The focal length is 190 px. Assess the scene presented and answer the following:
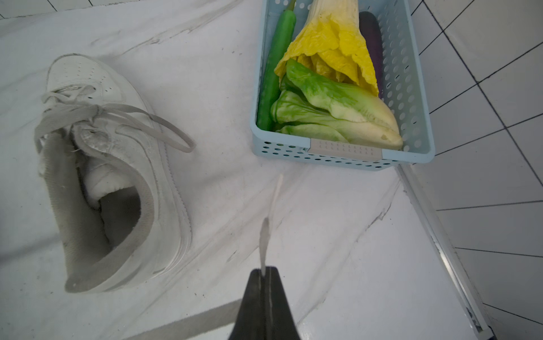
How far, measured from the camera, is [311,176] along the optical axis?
0.275m

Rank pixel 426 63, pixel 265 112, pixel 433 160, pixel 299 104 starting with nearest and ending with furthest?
1. pixel 299 104
2. pixel 265 112
3. pixel 426 63
4. pixel 433 160

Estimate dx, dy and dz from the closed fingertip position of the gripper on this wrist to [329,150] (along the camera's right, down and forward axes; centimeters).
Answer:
(6.7, -7.0, 10.0)

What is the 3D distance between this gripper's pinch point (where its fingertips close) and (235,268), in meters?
0.155

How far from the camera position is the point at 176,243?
0.192 m

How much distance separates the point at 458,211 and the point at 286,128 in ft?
0.984

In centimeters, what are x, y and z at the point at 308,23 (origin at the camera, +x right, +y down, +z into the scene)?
(6.0, -18.2, 25.3)

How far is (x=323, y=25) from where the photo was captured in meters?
0.237

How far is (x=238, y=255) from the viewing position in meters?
0.237

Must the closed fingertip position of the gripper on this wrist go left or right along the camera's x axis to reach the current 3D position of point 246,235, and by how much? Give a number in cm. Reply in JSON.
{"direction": "left", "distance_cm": 2.2}

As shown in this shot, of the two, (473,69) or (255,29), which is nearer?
(473,69)

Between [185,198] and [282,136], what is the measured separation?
0.148 metres

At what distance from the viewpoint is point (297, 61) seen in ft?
0.752

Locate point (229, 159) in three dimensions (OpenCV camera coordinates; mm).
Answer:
(-48, -14, 268)

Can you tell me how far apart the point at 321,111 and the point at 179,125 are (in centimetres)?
19.7

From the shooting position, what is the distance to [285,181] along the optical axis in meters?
0.269

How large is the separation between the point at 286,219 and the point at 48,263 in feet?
0.920

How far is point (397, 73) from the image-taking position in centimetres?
27.1

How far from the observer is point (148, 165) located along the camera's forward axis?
184 millimetres

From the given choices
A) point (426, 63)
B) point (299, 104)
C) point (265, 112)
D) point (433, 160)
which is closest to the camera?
point (299, 104)

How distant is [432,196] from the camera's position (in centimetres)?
32.4

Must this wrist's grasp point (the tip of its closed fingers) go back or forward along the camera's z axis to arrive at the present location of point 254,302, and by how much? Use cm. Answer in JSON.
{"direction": "back", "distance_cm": 2.5}

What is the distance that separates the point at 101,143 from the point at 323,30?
260mm

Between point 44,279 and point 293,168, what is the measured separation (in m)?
0.318

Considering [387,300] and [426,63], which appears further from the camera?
[426,63]

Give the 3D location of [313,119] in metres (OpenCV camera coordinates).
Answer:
(0.061, -0.058, 0.233)

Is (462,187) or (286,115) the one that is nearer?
(286,115)
